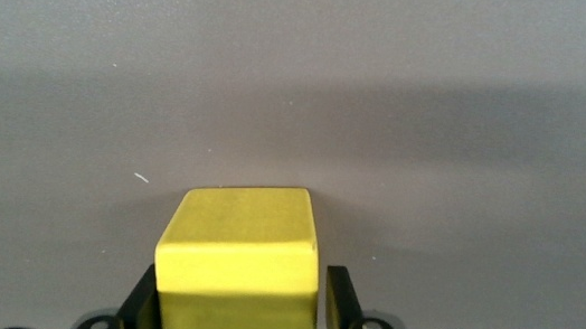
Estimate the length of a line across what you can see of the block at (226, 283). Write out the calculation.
True size ≈ 4.9 cm
Edges: (157, 283), (318, 283)
Size in the image = 318 - 157 = 161 px
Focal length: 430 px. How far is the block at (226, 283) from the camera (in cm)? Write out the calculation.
Distance from the camera = focal length * true size / size in the image = 430 * 4.9 / 161 = 13.1 cm
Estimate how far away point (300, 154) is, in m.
0.174
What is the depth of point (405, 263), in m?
0.183
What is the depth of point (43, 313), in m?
0.195
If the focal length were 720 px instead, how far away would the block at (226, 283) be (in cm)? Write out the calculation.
Distance from the camera = focal length * true size / size in the image = 720 * 4.9 / 161 = 21.9 cm
